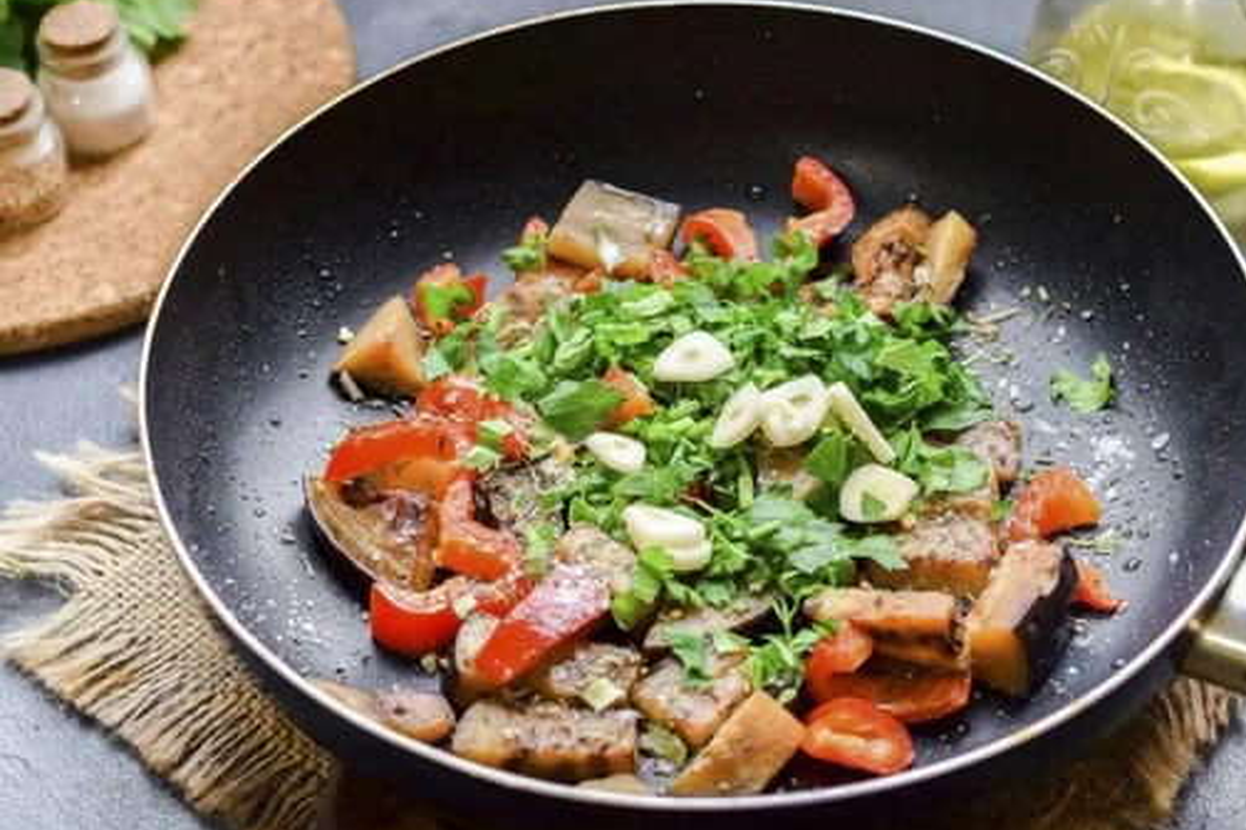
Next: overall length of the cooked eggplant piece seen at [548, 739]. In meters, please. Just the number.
0.042
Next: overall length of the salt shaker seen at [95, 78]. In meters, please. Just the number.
0.047
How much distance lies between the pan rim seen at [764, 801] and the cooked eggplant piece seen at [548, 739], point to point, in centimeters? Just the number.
7.4
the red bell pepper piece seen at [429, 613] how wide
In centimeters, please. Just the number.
1.5
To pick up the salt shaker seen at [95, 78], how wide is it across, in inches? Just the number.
1.3
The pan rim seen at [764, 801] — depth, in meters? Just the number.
0.563
